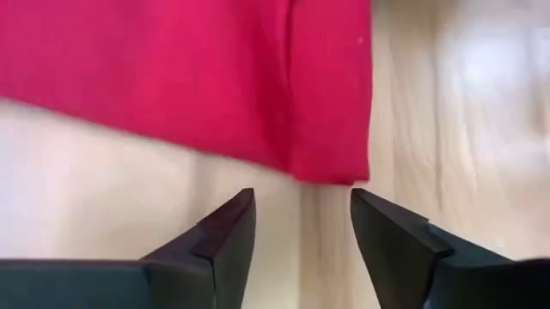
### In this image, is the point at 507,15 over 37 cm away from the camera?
No

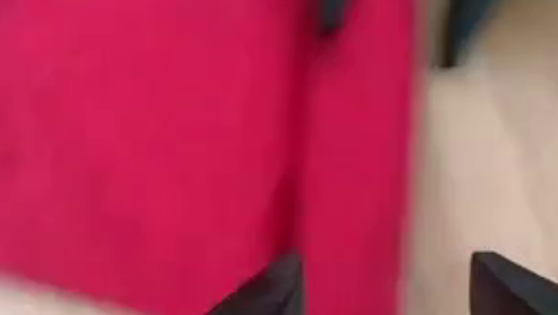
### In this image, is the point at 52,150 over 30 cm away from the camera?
No

